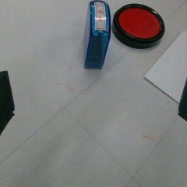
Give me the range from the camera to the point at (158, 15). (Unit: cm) about 23.3 cm
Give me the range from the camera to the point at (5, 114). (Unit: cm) about 8.1 cm
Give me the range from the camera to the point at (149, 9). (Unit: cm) about 23.5 cm
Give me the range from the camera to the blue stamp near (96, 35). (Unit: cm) about 15.6 cm
